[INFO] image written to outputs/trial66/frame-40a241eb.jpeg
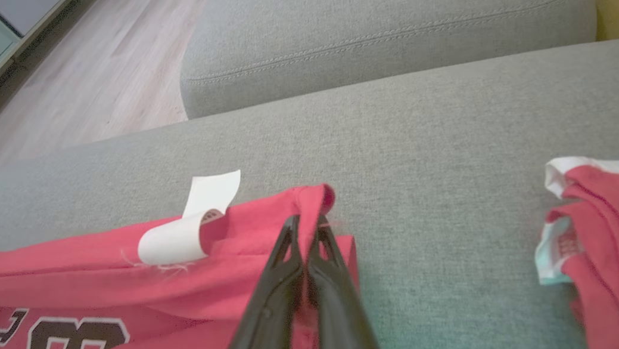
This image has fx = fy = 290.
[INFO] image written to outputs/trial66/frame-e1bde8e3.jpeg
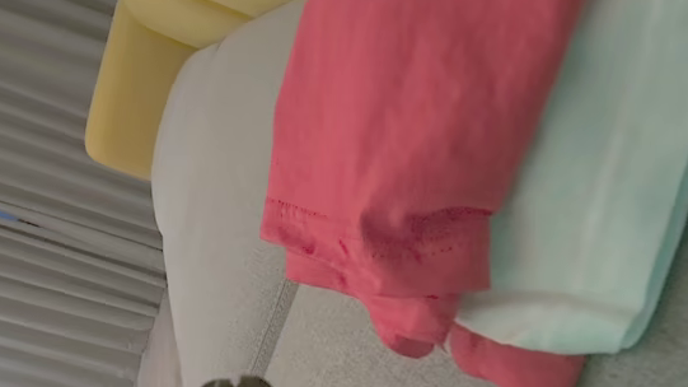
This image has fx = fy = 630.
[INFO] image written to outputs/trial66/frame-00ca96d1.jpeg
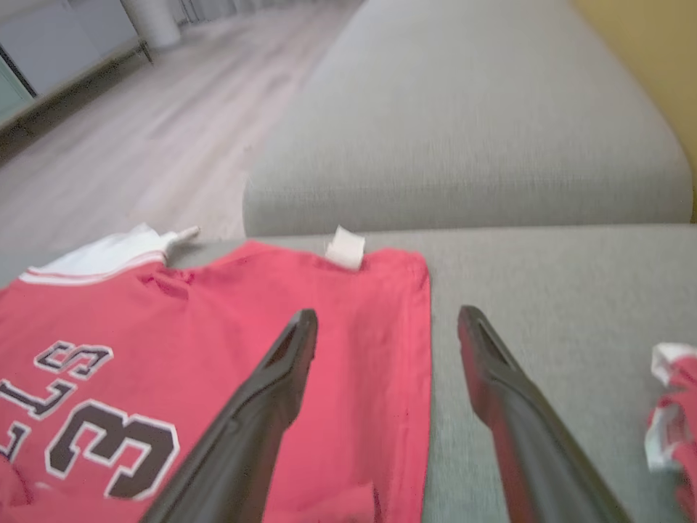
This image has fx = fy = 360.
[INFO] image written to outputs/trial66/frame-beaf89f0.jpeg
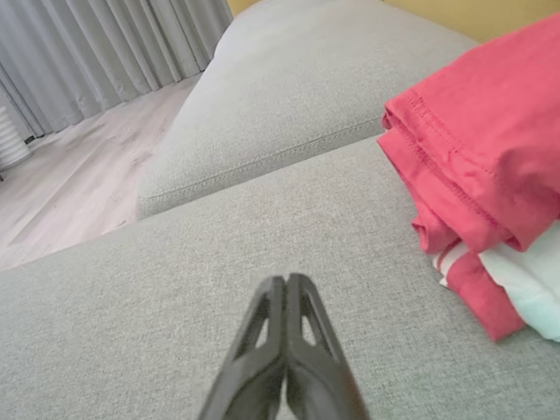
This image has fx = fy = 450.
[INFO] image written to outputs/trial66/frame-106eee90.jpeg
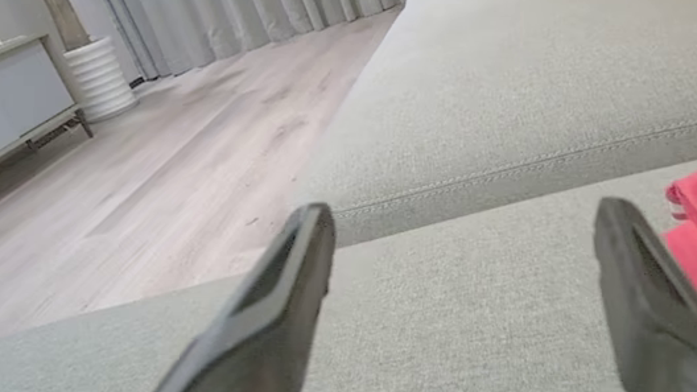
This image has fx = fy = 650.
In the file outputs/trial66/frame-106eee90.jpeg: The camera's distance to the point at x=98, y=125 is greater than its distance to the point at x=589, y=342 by 306.3 cm.
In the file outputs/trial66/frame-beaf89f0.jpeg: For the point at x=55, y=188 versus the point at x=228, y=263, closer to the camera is the point at x=228, y=263.
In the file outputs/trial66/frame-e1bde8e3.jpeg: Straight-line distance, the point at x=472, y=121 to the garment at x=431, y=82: 1.8 cm.
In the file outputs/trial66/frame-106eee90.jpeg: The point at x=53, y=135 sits 340.3 cm from the camera.
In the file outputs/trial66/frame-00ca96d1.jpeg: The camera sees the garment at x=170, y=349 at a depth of 23.8 cm.
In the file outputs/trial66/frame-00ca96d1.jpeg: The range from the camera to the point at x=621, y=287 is 21.6 cm.
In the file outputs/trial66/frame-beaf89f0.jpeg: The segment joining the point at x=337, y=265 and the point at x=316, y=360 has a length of 17.1 cm.
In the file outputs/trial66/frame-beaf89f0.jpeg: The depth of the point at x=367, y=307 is 21.0 cm.
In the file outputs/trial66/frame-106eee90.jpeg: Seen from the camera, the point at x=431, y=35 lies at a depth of 96.5 cm.
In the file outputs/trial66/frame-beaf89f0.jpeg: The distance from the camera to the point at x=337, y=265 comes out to 24.4 cm.
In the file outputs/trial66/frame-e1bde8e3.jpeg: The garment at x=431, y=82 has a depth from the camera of 18.3 cm.
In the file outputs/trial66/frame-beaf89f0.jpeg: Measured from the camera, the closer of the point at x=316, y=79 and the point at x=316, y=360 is the point at x=316, y=360.
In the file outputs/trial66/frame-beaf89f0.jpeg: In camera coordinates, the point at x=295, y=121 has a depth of 60.0 cm.
